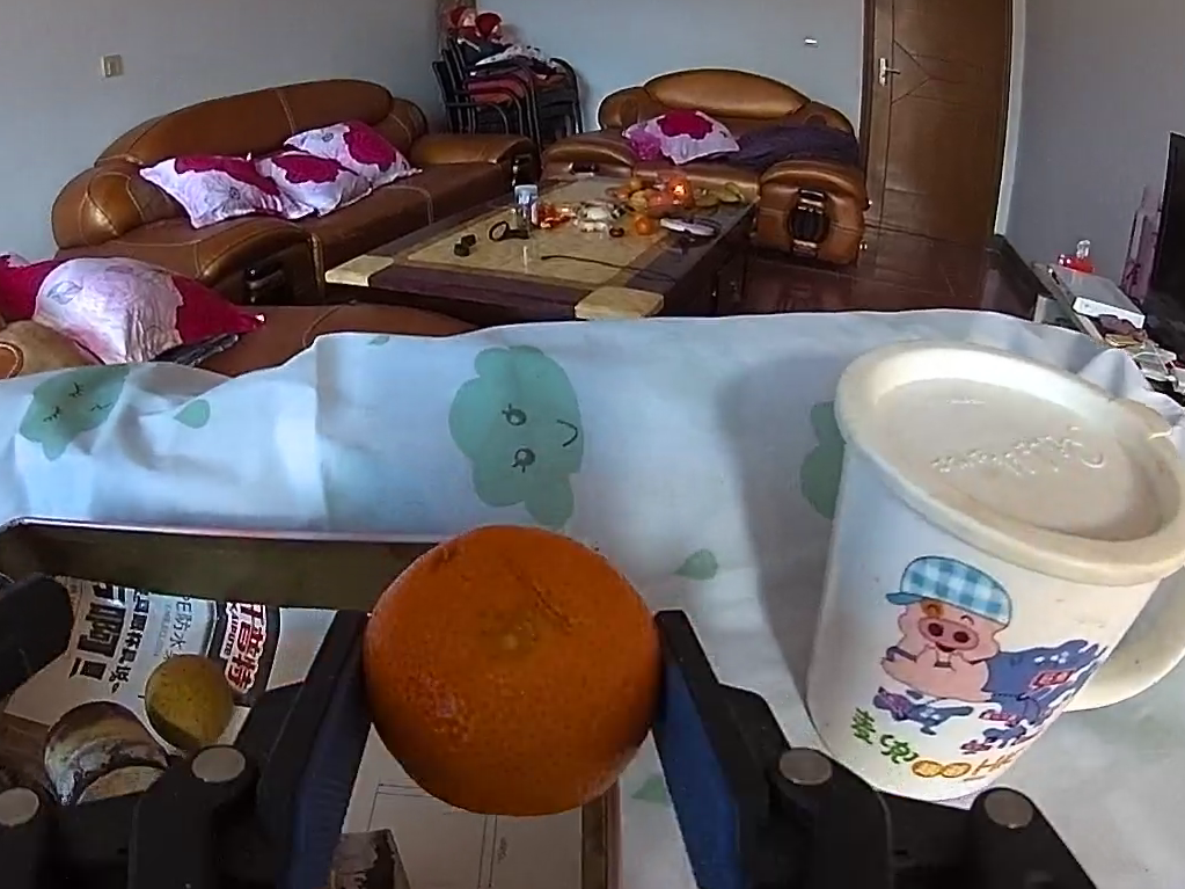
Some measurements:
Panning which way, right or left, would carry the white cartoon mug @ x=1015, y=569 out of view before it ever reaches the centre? left
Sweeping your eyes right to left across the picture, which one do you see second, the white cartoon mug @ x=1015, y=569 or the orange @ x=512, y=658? the orange
